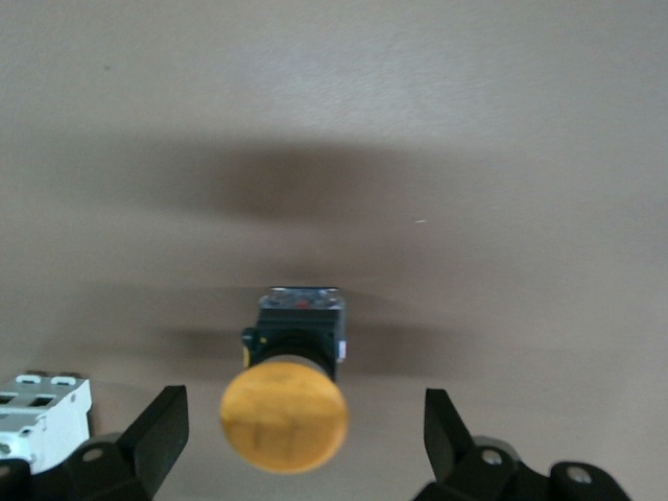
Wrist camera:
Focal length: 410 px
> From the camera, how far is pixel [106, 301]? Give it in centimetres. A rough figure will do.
19
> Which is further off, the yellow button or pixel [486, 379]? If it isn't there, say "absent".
pixel [486, 379]
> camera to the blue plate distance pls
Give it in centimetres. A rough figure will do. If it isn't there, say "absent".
absent
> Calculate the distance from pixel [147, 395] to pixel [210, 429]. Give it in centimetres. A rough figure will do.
4
